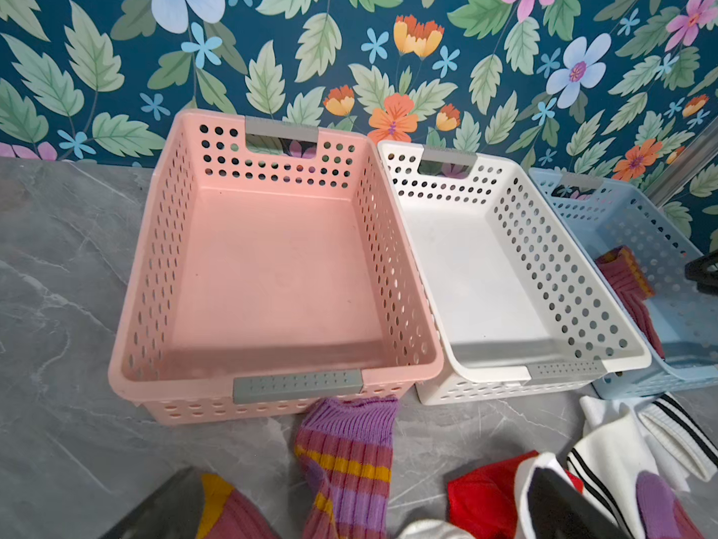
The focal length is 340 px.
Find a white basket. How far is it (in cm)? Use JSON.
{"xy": [534, 326], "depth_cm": 41.0}
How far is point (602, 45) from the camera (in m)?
0.459
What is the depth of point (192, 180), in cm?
37.5
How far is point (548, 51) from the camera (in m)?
0.447
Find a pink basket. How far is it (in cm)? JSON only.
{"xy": [275, 309], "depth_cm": 32.9}
